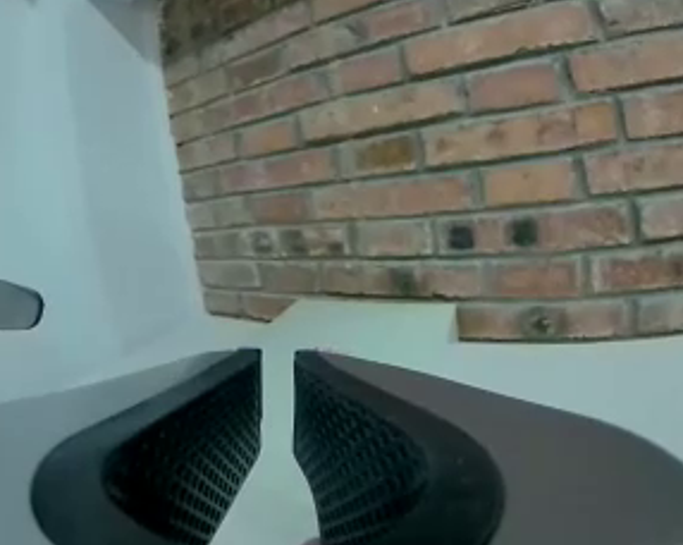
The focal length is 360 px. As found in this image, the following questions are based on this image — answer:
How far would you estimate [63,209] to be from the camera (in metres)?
0.483

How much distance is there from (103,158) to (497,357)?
0.673 metres

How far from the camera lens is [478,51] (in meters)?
0.369

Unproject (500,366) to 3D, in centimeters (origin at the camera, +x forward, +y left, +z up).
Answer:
(45.3, -19.6, -12.2)

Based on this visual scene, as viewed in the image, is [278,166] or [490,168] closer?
[490,168]

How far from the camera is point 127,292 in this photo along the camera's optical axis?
0.583 metres

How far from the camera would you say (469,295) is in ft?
1.580

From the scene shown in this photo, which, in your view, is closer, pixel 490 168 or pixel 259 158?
pixel 490 168

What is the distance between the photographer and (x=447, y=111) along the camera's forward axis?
0.411m

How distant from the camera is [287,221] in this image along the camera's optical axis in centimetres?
56.4

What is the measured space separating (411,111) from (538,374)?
0.354m

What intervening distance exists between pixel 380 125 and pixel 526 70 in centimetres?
19.4

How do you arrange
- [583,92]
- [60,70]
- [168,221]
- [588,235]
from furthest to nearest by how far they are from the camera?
[168,221]
[60,70]
[588,235]
[583,92]

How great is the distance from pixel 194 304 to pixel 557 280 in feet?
2.038

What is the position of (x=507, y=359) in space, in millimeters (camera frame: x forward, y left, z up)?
(459, -208, -116)

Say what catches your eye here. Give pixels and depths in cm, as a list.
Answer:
- board (371, 331): 45.0 cm

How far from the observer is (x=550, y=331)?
17.81 inches

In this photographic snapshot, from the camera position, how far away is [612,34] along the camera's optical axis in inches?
11.92
